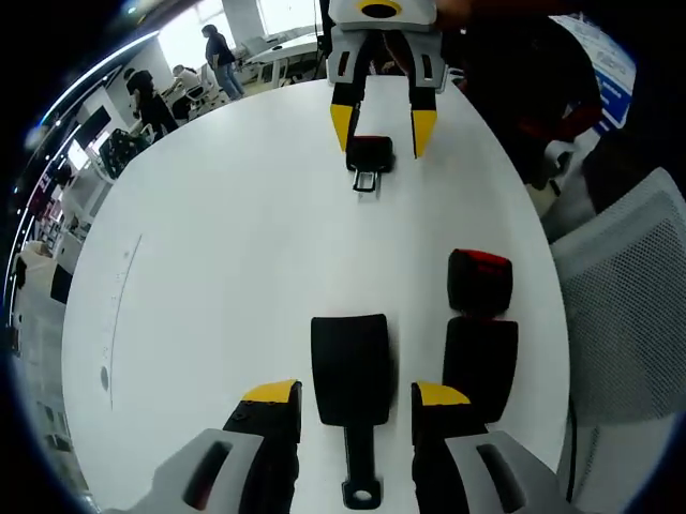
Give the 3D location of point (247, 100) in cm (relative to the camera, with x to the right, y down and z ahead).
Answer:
(-26.3, -42.8, 39.5)

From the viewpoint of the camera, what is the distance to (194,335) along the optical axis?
0.17 meters

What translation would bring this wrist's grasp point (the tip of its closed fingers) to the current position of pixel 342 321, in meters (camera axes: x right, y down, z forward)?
(-0.010, -0.028, 0.022)

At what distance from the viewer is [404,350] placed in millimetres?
156

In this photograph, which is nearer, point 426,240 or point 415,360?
point 415,360

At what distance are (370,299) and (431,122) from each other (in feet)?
0.52

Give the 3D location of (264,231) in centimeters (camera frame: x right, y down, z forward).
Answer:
(-8.8, -4.1, 21.0)

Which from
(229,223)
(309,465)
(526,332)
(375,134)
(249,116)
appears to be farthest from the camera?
(249,116)

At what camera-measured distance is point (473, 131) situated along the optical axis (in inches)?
10.22

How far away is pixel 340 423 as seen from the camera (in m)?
0.12

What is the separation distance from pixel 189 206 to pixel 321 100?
295mm

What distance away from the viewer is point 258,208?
224 millimetres

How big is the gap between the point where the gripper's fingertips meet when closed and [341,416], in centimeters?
3.3

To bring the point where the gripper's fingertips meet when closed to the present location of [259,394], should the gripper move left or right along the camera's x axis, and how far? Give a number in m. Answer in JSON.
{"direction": "left", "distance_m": 0.044}

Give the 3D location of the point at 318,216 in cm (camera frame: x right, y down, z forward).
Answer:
(-3.3, -5.3, 21.0)

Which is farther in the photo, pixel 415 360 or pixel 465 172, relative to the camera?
pixel 465 172

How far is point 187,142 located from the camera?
1.137 ft

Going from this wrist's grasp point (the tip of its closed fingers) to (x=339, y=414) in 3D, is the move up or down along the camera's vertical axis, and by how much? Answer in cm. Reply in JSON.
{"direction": "down", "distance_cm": 3.0}

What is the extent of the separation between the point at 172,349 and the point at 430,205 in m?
0.30

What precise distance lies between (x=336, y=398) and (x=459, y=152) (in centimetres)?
29.5

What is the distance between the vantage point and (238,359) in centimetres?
16.2

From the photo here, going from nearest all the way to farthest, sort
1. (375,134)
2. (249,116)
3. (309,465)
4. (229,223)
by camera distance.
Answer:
(309,465), (229,223), (375,134), (249,116)

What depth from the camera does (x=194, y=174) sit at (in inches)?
10.94

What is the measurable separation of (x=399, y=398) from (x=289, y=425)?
98 mm

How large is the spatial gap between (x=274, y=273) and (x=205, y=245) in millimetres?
103

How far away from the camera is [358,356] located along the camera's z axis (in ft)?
0.43
